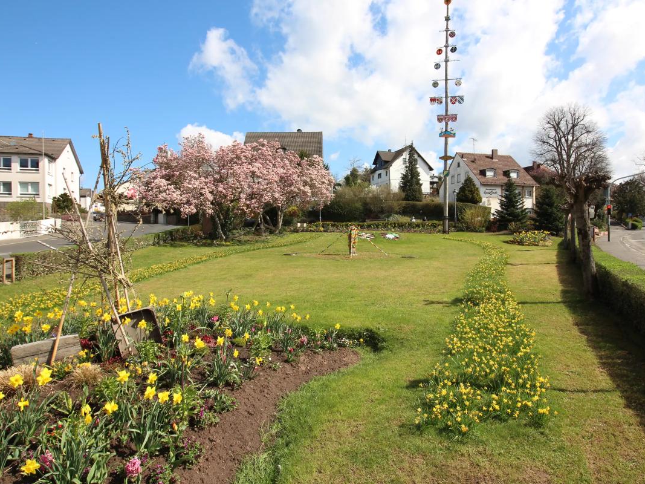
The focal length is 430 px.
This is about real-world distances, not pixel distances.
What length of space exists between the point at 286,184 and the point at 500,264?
68.2ft

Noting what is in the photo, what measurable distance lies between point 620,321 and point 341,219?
37.2 metres

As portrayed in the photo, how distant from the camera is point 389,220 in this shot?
4133 centimetres

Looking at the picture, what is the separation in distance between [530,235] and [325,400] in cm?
2573

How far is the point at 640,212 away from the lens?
61.5 m

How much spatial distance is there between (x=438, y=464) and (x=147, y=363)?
3.05 meters

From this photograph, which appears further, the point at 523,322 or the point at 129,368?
the point at 523,322

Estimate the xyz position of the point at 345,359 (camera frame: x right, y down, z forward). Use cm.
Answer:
(35, 179, 650)

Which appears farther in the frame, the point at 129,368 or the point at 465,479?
the point at 129,368

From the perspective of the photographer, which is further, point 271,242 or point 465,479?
point 271,242

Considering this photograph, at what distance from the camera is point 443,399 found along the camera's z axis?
4721 millimetres

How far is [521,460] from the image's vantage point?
3779 mm

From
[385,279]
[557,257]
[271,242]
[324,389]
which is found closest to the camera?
[324,389]

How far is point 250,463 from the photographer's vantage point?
3910 millimetres

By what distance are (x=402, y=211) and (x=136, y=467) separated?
4347 cm

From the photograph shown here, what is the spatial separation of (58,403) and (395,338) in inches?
192

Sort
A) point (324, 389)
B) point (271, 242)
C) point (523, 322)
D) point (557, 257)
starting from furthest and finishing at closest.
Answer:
point (271, 242) → point (557, 257) → point (523, 322) → point (324, 389)

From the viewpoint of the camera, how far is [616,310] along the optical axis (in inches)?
340

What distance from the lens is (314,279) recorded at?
1320 centimetres

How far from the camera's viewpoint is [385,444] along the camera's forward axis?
415cm

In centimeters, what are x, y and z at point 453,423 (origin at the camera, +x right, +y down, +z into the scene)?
(132, 183, 426)

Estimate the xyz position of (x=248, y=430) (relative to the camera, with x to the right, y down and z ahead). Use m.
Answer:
(-0.74, 1.89, 4.31)

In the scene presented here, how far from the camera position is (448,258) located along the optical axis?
62.7ft
